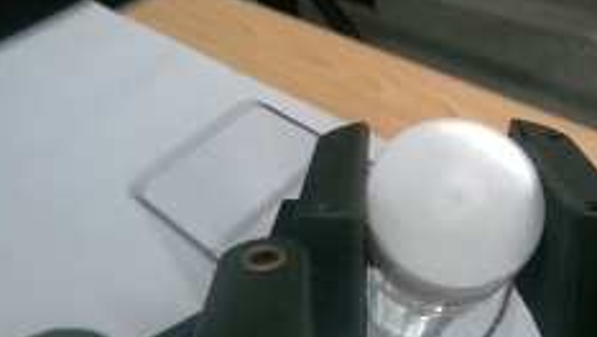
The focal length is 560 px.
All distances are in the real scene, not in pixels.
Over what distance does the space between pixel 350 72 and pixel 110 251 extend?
210mm

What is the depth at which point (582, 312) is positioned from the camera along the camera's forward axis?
73 millimetres

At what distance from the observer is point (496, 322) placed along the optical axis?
0.237 meters

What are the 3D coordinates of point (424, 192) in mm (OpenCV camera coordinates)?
(19, 4, 83)

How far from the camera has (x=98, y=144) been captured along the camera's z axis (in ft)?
1.222

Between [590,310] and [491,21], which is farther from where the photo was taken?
[491,21]

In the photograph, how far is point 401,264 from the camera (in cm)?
8.1

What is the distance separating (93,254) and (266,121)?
0.124 m

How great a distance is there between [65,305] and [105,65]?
0.693 ft

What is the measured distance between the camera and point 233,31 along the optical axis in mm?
490

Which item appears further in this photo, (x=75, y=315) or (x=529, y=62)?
(x=529, y=62)

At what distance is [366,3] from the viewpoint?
139.3 cm

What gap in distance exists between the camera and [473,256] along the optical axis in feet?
0.259

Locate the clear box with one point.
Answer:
(228, 172)

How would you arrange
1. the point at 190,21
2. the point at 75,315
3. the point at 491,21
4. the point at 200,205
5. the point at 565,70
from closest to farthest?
the point at 75,315 → the point at 200,205 → the point at 190,21 → the point at 565,70 → the point at 491,21

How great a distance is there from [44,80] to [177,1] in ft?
0.511

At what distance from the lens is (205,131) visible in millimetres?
363

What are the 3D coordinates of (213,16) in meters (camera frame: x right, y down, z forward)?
(-0.075, -0.138, 0.514)
